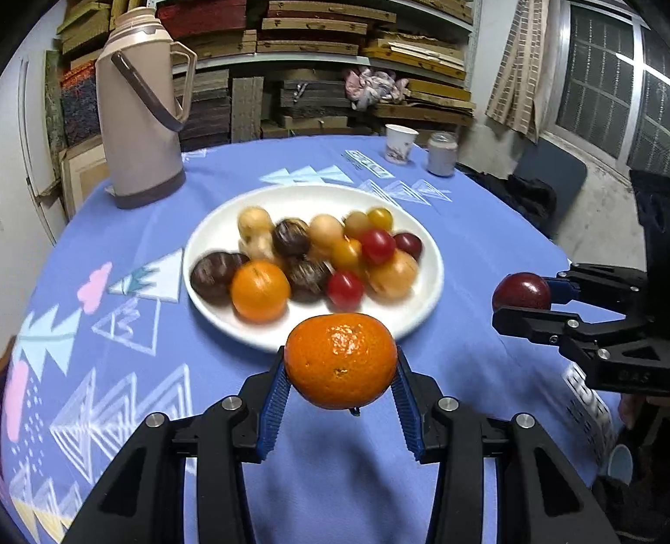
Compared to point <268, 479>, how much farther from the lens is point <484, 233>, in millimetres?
245
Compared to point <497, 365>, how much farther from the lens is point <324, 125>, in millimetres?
1116
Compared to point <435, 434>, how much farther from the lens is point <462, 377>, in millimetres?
129
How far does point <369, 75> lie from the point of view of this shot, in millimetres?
1195
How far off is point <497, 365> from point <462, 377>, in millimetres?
43
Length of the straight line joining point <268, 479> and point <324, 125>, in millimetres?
1516
